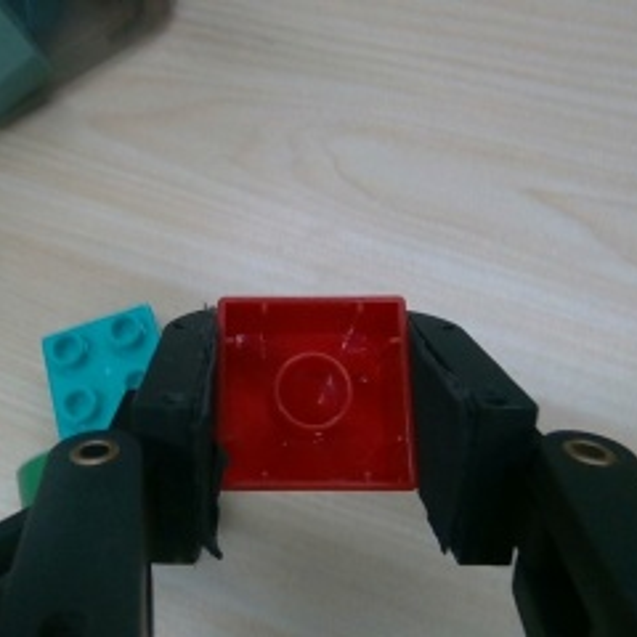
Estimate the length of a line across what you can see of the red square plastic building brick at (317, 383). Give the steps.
True span ≈ 3.2 cm
Edge pixels: (317, 298), (317, 489)
Span in the image = 489 - 298 = 191 px
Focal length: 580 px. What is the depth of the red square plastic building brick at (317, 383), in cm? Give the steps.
Distance = focal length * true span / span in the image = 580 * 3.2 / 191 = 9.7 cm
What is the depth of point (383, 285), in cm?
18.0
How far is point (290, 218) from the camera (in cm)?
19.2
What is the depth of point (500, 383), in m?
0.077
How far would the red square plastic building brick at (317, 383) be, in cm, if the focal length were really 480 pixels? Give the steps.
Distance = focal length * true span / span in the image = 480 * 3.2 / 191 = 8.0 cm
